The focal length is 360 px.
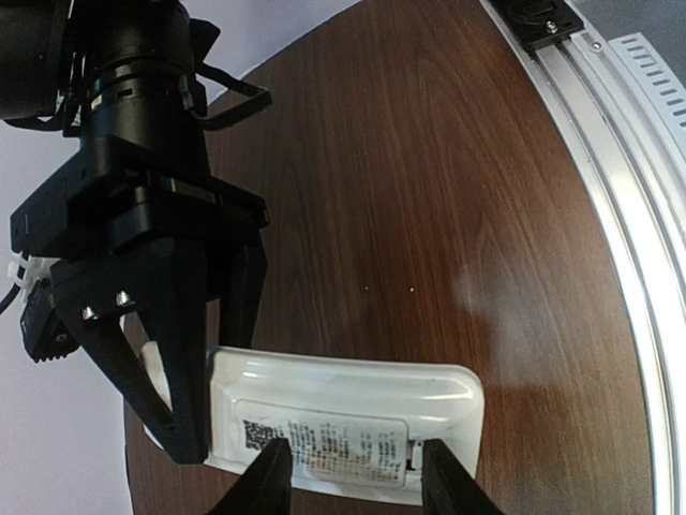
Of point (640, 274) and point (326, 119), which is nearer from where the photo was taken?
point (640, 274)

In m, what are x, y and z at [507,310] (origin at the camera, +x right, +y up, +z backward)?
(0.112, -0.030, -0.242)

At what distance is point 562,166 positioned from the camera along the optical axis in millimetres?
242

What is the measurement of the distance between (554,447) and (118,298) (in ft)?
0.851

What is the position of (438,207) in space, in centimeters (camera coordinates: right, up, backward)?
(7.2, 5.0, -29.2)

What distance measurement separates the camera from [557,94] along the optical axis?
25.2 centimetres

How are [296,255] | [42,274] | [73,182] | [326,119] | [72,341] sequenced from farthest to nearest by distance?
[326,119] → [296,255] → [72,341] → [42,274] → [73,182]

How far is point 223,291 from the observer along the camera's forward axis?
137 mm

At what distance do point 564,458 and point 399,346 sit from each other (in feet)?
0.504

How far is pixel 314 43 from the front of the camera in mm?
460

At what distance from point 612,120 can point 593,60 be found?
0.069 m

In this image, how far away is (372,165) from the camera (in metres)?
0.341

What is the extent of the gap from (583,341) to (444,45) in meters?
0.323

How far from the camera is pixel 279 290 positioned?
0.366 m

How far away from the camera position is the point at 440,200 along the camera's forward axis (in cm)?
29.3

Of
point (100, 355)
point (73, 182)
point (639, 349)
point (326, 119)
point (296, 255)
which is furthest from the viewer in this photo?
point (326, 119)

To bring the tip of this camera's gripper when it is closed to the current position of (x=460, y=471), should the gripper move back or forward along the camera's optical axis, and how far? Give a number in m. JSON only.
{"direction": "back", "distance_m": 0.022}

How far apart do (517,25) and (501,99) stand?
92mm

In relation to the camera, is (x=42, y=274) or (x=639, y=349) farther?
(x=639, y=349)

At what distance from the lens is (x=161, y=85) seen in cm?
11.5

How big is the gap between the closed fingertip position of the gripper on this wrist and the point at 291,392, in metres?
0.027

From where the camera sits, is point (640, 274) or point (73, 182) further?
point (640, 274)

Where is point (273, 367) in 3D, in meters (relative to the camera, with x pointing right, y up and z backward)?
(-0.024, -0.031, -0.108)

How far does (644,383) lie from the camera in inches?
6.92

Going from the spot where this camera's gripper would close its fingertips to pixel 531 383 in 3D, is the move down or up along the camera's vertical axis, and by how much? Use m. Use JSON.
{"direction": "down", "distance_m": 0.026}

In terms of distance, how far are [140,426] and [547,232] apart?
0.597m

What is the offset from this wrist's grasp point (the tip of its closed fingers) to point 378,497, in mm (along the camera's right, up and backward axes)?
(7, -16, -1)
